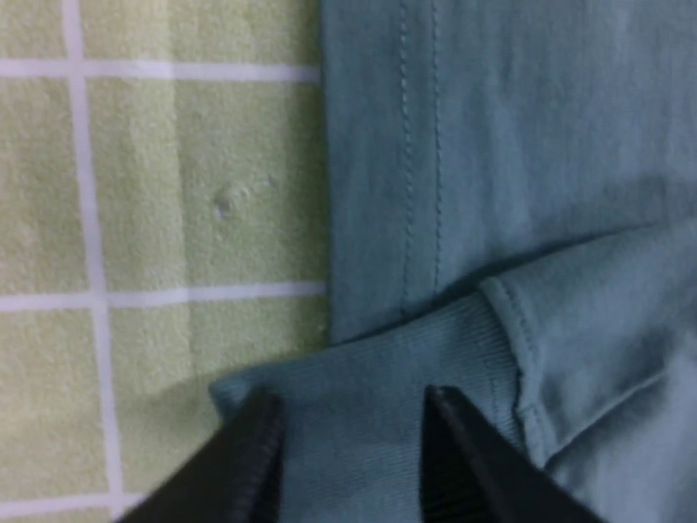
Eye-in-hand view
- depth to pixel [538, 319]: 128 mm
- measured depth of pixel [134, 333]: 122 mm
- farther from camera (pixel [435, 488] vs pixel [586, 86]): pixel [586, 86]
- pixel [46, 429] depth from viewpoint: 122 mm
